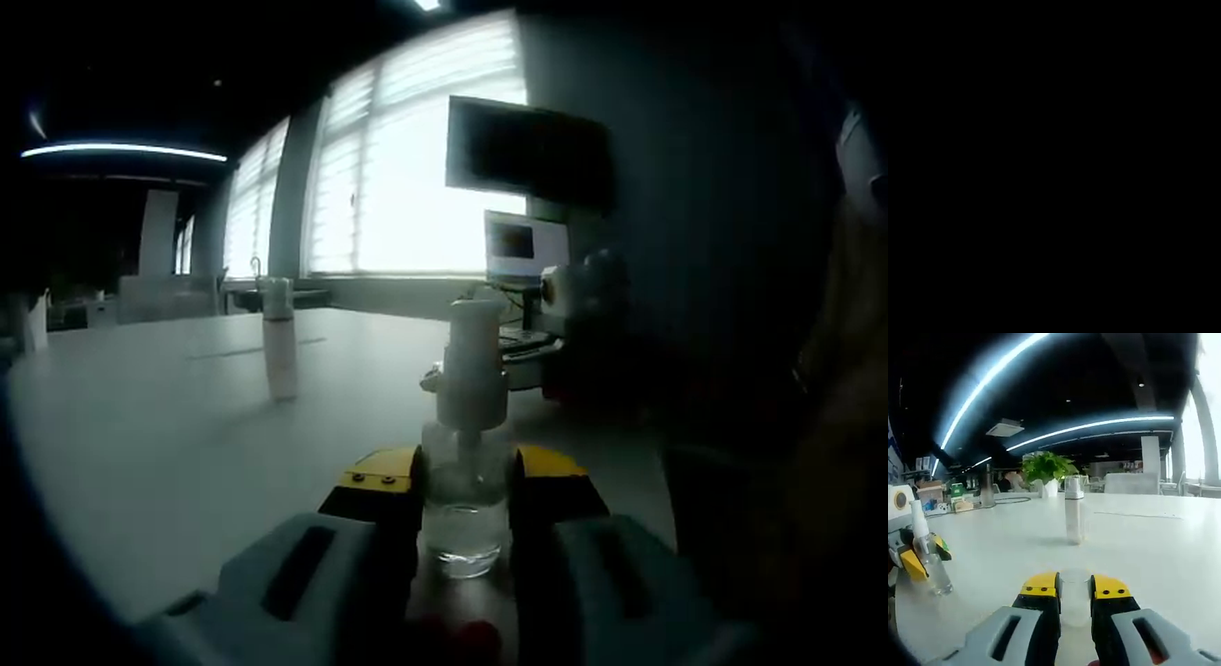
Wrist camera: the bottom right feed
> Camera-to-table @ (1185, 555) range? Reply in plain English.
The camera is separated from the table @ (1185, 555) by 0.14 metres.
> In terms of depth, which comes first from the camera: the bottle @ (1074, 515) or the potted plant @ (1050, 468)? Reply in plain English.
Of the potted plant @ (1050, 468) and the bottle @ (1074, 515), the one nearer the lens is the bottle.
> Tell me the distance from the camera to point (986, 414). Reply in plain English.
From the viewpoint of this photo, point (986, 414) is 2.95 metres away.
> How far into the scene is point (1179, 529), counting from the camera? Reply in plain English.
Relative to the camera, point (1179, 529) sits at a depth of 0.24 metres.
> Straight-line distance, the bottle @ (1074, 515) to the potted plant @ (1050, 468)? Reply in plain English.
The bottle @ (1074, 515) and the potted plant @ (1050, 468) sit about 0.69 metres from each other.
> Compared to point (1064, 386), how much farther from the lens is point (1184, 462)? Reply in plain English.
Point (1184, 462) is farther from the camera than point (1064, 386) by 0.49 metres.
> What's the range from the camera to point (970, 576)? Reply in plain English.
The z-distance from the camera to point (970, 576) is 0.16 metres.
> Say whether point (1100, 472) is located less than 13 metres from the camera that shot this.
yes
